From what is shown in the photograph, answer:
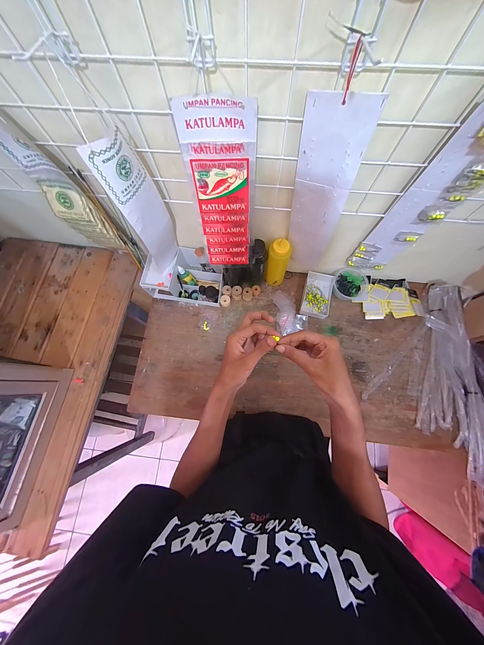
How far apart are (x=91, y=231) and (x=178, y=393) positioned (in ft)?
1.59

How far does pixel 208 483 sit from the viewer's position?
1.199 ft

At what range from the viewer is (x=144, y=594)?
218mm

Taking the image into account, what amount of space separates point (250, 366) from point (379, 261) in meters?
0.49

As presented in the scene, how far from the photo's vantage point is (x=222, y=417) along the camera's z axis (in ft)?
1.32

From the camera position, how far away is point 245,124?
335 mm

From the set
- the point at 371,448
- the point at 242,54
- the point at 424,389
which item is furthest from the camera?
the point at 371,448

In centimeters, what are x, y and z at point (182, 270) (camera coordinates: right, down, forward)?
(-18.4, -15.9, 70.4)

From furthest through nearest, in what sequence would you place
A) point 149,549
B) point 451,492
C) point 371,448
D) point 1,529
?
point 371,448, point 451,492, point 1,529, point 149,549

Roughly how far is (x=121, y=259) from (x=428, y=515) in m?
1.38

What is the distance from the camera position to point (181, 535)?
26.7cm

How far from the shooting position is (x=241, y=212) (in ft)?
1.53

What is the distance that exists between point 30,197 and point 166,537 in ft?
2.71

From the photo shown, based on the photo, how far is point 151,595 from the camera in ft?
0.71

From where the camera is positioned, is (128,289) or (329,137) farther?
(128,289)

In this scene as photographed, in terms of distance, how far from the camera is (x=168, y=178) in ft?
1.56

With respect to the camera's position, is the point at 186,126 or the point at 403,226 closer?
the point at 186,126

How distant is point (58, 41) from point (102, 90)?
0.06 meters

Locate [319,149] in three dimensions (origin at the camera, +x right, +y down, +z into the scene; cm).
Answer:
(12.1, -26.9, 35.7)

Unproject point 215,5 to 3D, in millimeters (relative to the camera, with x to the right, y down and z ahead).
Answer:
(-29, -343, 248)

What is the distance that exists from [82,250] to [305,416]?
843 mm

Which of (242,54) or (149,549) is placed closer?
(149,549)

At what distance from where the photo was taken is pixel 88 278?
695 millimetres
